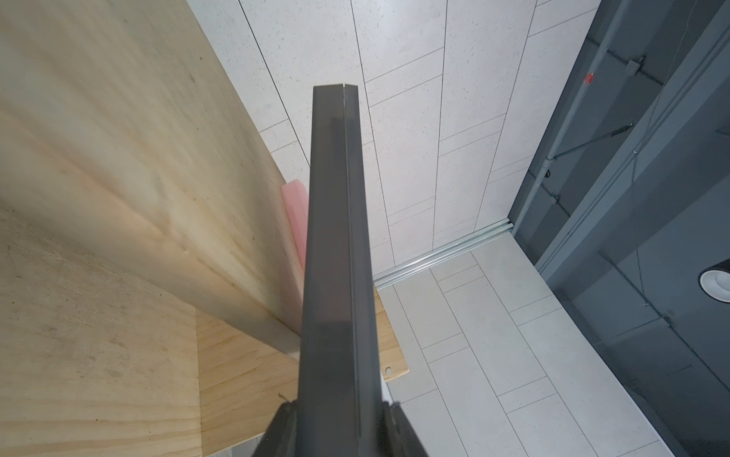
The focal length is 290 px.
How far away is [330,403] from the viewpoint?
8.4 centimetres

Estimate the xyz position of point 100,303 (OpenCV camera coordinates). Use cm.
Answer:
(-27.7, 7.3, 27.7)

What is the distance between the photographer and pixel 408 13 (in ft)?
1.265

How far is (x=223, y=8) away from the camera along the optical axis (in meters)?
0.315

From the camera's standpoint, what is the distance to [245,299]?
9.8 centimetres

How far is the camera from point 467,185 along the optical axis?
0.691m

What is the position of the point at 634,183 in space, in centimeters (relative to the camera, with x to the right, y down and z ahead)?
(177.6, -26.7, 208.7)

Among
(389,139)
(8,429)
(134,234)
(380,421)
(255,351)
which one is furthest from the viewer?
(389,139)

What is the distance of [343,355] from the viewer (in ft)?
0.304

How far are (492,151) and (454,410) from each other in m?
0.575

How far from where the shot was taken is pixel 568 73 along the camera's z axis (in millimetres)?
538

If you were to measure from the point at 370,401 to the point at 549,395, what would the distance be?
32.30 inches

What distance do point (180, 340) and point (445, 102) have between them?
0.524 metres

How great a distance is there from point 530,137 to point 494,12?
288 mm

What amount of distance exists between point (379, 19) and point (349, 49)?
4.7 cm

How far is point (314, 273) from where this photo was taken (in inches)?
4.33

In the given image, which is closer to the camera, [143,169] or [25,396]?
[143,169]

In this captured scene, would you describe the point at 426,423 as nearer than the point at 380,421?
No

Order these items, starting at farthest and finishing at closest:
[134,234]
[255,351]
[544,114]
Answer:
1. [544,114]
2. [255,351]
3. [134,234]

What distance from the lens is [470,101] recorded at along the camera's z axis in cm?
51.7

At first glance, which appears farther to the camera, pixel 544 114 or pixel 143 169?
pixel 544 114

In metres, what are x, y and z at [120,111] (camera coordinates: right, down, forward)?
(-0.057, -0.026, 0.065)

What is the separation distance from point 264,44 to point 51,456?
414mm
